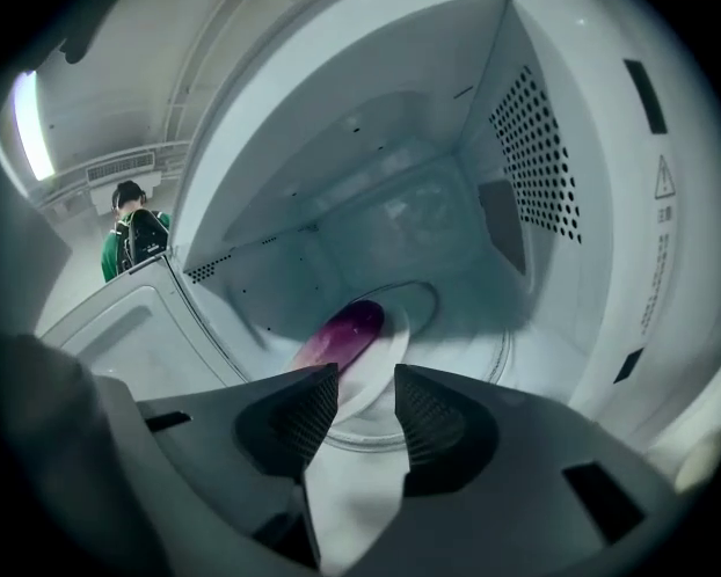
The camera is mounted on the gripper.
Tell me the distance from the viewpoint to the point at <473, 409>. About 1.9 inches.
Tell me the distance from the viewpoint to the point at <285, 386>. About 2.6 inches.
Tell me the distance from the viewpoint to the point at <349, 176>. About 8.2 inches.
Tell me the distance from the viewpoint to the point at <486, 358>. About 4.4 inches.
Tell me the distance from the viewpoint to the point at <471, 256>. About 9.8 inches.
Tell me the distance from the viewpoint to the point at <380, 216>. About 11.2 inches.
